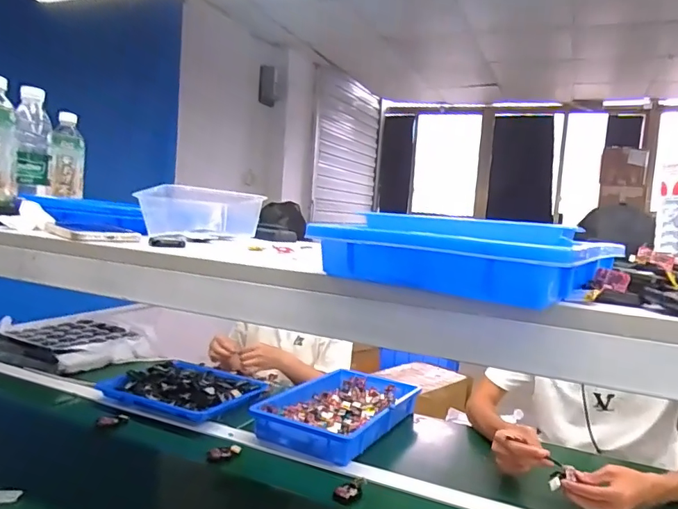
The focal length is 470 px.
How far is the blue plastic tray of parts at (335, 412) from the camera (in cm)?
109.9
